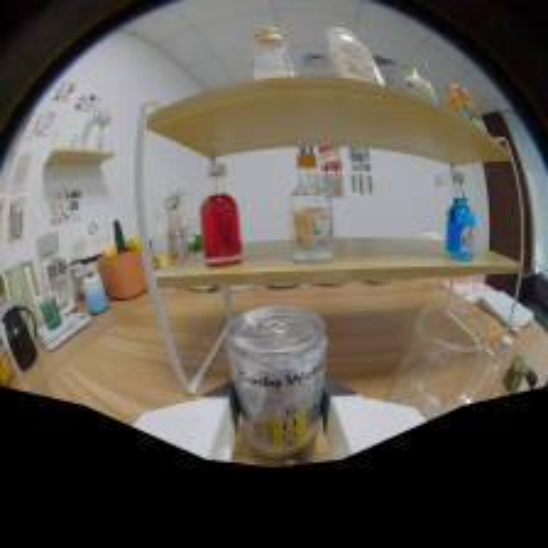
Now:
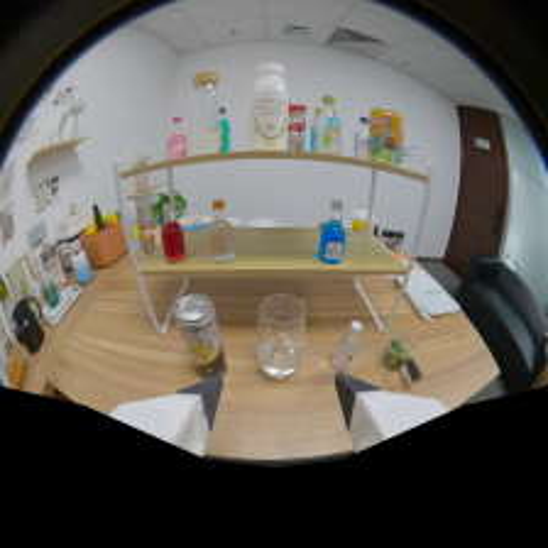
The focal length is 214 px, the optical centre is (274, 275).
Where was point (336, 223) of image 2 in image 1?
[463, 203]
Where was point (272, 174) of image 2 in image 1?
hidden
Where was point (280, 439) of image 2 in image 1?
out of view
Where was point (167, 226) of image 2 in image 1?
[213, 199]
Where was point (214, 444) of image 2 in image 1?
out of view
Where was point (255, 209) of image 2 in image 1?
hidden
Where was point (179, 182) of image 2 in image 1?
hidden
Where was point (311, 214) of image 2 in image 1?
hidden
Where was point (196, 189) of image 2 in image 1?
hidden
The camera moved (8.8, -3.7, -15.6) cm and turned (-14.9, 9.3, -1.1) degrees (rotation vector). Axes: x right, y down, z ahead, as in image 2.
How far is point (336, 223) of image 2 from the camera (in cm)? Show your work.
In image 1: (463, 203)
Lens distortion: too large to triangulate
Estimated depth ≈ 31.1 cm
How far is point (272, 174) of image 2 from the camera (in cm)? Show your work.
In image 1: hidden, so can't triangulate
Estimated depth ≈ 190.2 cm
